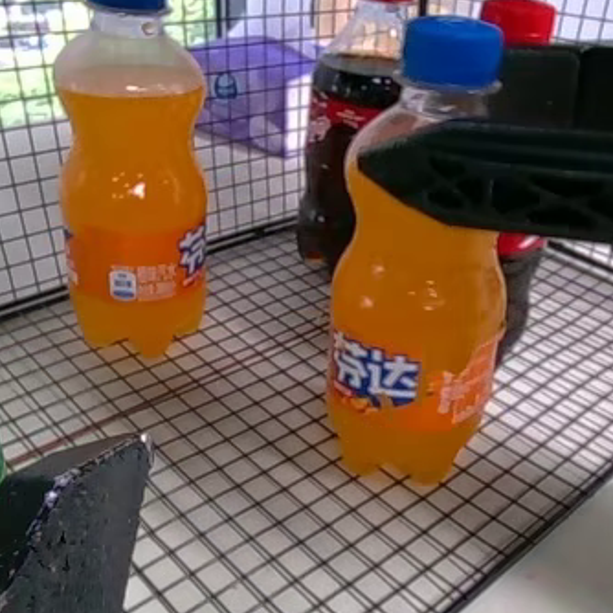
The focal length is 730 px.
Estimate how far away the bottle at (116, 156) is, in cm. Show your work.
True span ≈ 5.1 cm
Edges: (69, 158), (194, 154)
Span in the image = √((194 - 69)² + (158 - 154)²) = 125 px
Distance = focal length × true span / span in the image = 730 × 5.1 / 125 = 29.8 cm
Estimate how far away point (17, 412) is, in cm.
30.8
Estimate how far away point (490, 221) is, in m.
0.18
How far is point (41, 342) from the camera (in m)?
0.35
